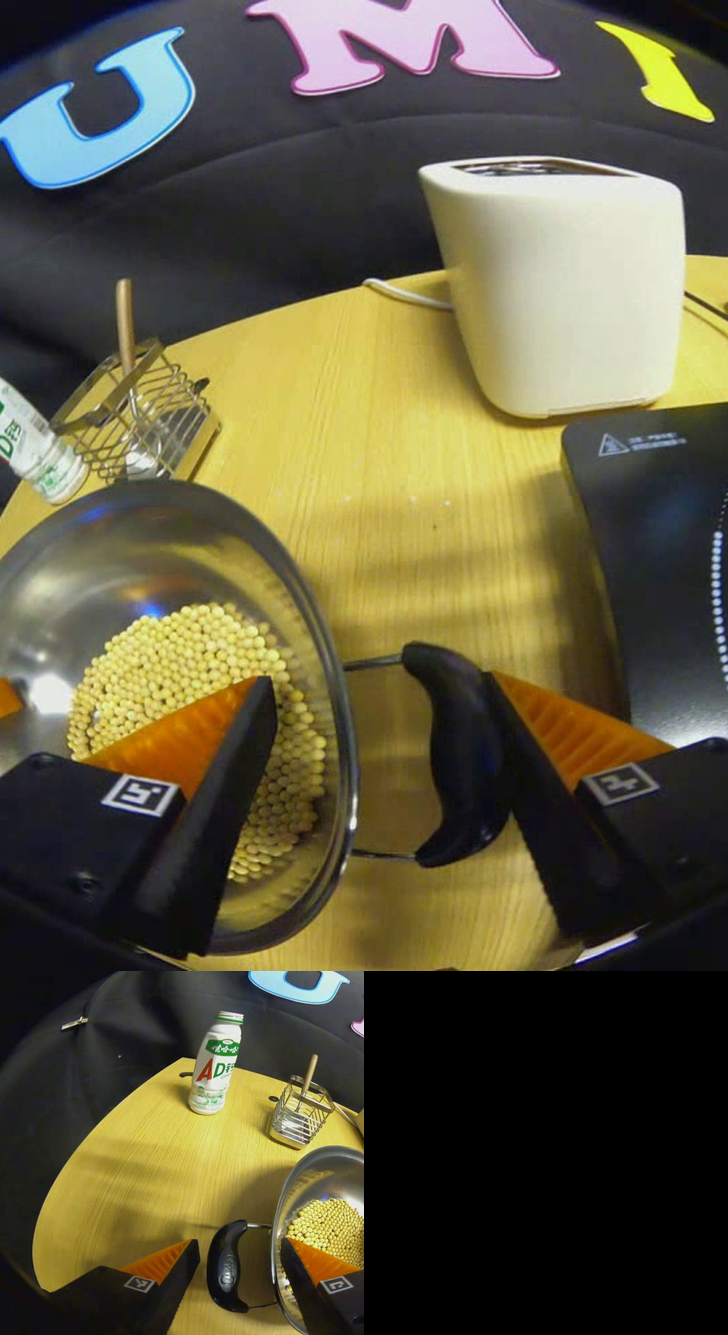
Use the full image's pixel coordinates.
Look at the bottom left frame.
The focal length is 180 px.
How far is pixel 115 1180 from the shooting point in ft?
0.65

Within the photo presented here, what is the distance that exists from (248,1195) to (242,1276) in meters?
0.11

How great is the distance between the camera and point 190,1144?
24.4 cm

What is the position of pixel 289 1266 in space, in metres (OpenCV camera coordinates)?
(0.072, 0.098, 0.090)

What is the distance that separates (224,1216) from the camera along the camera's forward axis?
0.17 meters

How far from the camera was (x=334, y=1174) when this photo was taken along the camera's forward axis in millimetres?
172

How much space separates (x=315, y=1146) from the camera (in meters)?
0.26

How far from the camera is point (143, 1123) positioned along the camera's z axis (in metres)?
0.27

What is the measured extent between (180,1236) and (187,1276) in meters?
0.06

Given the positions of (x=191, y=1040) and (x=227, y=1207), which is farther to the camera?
(x=191, y=1040)

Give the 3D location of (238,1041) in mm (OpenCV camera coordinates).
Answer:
(63, -181, 198)

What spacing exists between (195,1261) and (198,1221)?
0.05m

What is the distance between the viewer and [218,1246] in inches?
3.73

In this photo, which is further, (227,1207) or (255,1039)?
(255,1039)

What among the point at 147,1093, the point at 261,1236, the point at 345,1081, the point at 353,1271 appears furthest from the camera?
the point at 345,1081

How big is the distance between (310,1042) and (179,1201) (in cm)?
63.3

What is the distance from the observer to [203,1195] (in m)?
0.19
